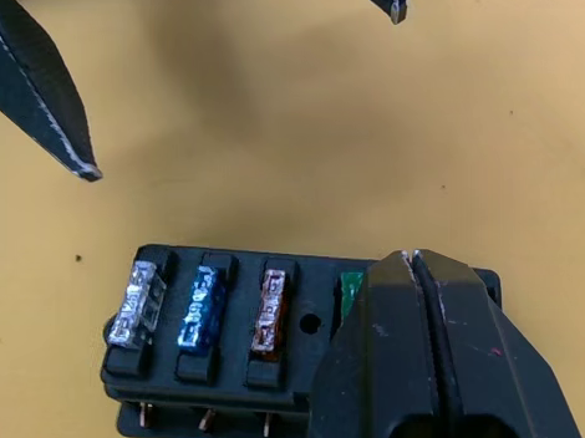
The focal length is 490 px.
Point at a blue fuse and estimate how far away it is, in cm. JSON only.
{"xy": [198, 334], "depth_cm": 11.1}
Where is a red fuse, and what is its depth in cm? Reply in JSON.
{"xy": [266, 340], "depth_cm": 11.2}
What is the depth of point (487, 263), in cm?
14.6
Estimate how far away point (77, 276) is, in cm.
14.4
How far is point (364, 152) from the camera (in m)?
0.160
